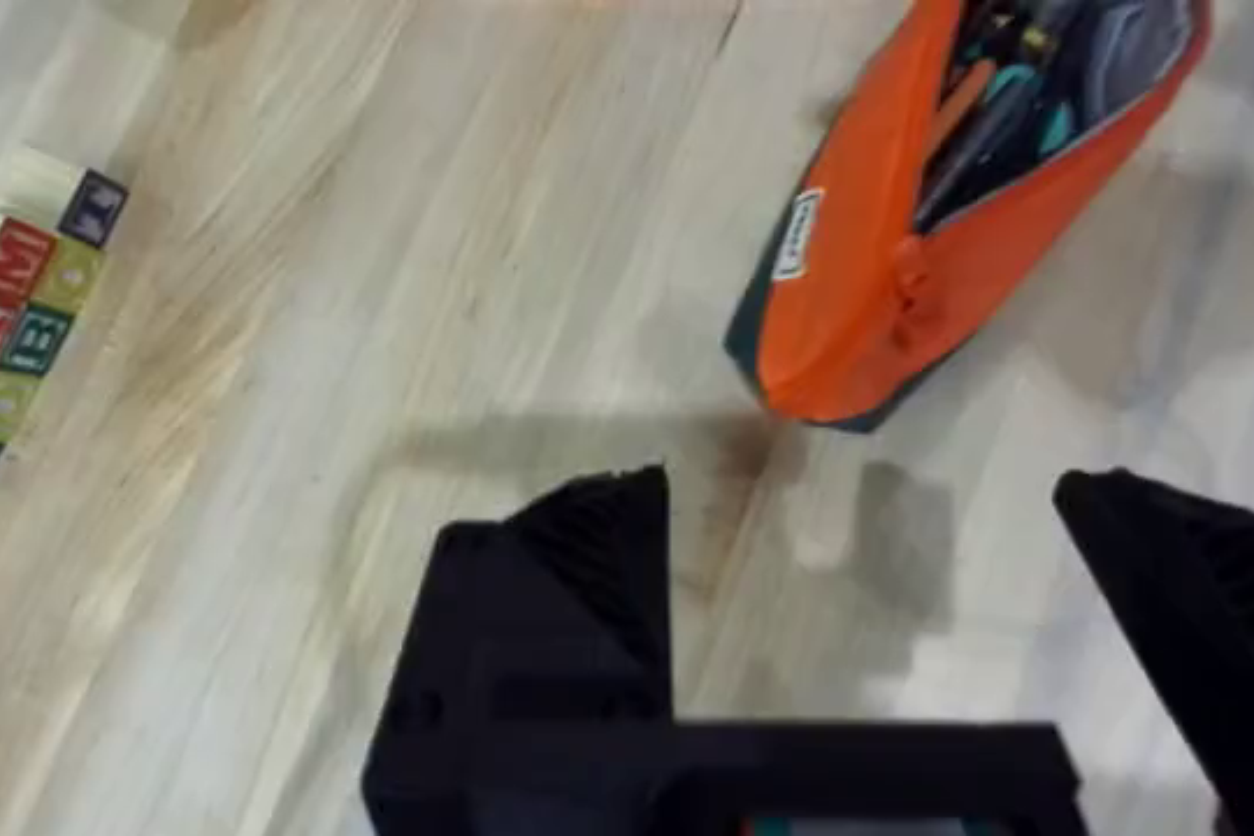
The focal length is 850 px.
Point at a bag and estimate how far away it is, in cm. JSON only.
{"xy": [869, 256], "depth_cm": 28.9}
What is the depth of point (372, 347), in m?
0.372
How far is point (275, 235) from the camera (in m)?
0.375
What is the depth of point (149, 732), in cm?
35.3
